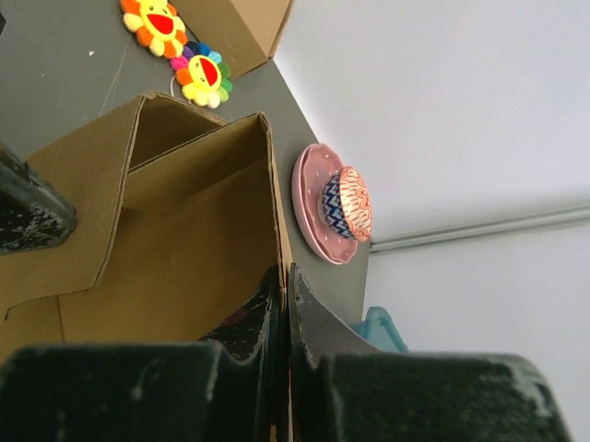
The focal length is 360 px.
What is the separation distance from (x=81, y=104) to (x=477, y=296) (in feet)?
2.277

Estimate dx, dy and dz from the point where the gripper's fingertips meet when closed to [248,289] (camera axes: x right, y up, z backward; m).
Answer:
(-0.016, -0.008, -0.007)

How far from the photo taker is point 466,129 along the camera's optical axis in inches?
24.67

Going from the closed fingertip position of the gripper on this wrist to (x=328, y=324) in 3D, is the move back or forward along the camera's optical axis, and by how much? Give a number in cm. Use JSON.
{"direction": "back", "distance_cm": 6.2}

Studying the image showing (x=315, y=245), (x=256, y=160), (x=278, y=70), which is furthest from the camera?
(x=278, y=70)

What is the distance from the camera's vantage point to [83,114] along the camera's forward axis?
0.280m

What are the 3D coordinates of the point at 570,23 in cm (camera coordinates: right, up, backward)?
(37.3, 27.2, -48.5)

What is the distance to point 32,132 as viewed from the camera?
0.246 metres

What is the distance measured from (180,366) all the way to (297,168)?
1.661ft

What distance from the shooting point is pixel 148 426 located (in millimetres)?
29

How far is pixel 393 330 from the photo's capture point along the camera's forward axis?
1.908 feet

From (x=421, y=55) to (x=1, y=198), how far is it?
23.73 inches

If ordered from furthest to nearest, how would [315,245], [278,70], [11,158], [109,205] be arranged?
[278,70]
[315,245]
[109,205]
[11,158]

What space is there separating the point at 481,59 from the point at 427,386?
2.079 ft

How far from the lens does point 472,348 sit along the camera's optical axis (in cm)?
62.4

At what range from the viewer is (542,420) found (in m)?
0.030

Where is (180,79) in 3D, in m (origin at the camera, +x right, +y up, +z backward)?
(-0.119, 0.150, -0.373)

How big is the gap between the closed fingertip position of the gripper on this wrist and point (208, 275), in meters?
0.041

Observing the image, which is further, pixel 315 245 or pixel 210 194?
pixel 315 245

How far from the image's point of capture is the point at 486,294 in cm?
67.8

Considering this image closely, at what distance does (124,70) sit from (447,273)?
0.682 metres

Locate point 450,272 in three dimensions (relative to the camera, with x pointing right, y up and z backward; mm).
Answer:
(324, -100, -749)

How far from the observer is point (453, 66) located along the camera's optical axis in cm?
55.7

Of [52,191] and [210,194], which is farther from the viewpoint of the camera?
[210,194]

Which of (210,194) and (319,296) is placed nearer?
(210,194)

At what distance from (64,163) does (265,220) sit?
7.6cm

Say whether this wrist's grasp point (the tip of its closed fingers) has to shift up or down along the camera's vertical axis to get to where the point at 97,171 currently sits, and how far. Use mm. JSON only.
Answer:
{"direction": "up", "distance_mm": 35}
